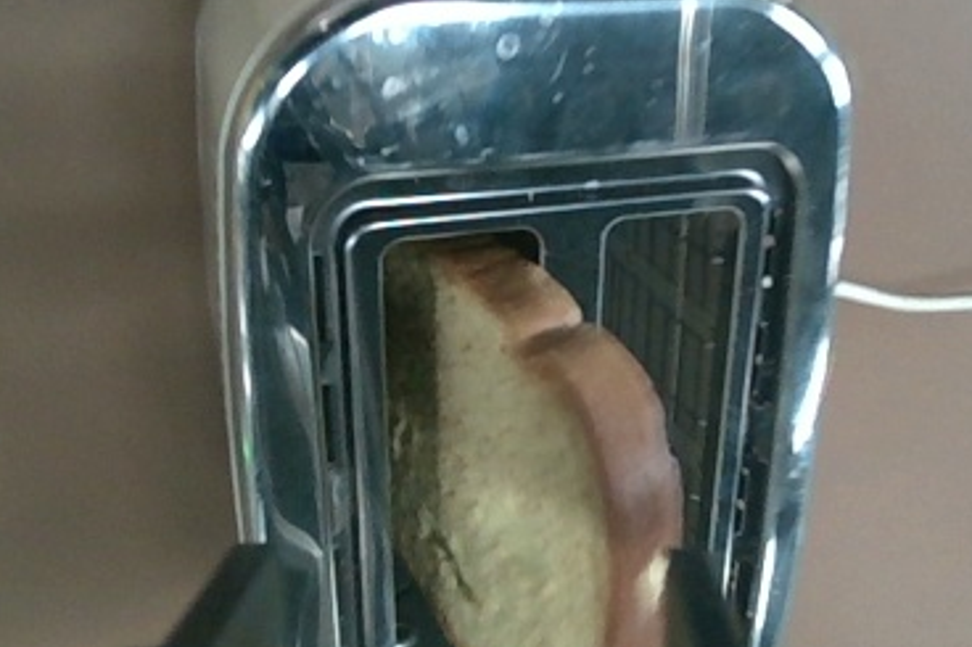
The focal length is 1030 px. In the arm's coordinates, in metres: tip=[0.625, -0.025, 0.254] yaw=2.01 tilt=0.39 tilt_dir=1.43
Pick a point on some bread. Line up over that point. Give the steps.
Bread: at (532, 471)
Spot straight below the gripper: (382, 382)
Offset right in the image: about 0.023 m
Offset up in the image: about -0.007 m
Image right, in the arm's axes = (cos(yaw), sin(yaw)) = (cos(2.01), sin(2.01)) = (-0.425, 0.905)
Image up, in the arm's axes = (-sin(yaw), cos(yaw)) = (-0.905, -0.425)
Move = offset right * image right + offset up * image up = 0.023 * (-0.425, 0.905) + (-0.007) * (-0.905, -0.425) = (-0.003, 0.024) m
New position = tip + move = (0.625, -0.025) + (-0.003, 0.024) = (0.622, -0.001) m
Length of the move = sqrt((-0.003)^2 + 0.024^2) = 0.024 m
Already lined up (within 0.02 m)? 0.024 >= 0.02, so no
